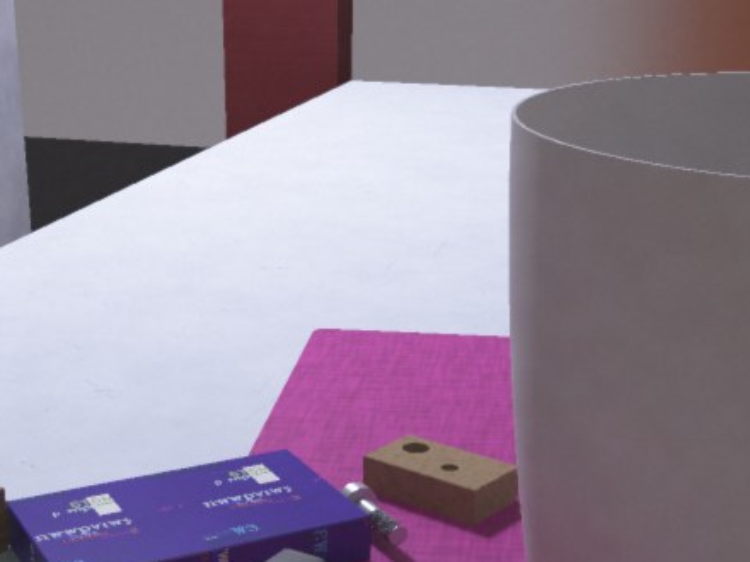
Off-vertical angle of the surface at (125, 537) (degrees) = 90
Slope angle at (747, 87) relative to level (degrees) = 89
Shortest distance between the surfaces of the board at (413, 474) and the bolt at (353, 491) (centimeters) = 2.3
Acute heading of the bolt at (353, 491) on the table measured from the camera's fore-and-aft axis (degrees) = 29
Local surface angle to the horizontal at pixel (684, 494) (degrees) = 85
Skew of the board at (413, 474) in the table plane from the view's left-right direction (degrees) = 38
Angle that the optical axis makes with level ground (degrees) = 16
